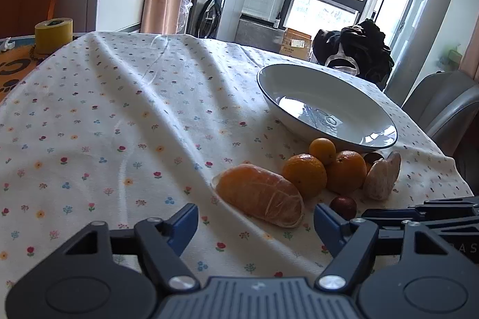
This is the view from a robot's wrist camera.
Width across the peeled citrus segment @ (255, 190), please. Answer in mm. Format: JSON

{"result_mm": 39}

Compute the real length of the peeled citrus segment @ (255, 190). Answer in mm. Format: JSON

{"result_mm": 74}

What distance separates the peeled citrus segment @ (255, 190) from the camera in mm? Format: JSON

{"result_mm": 197}

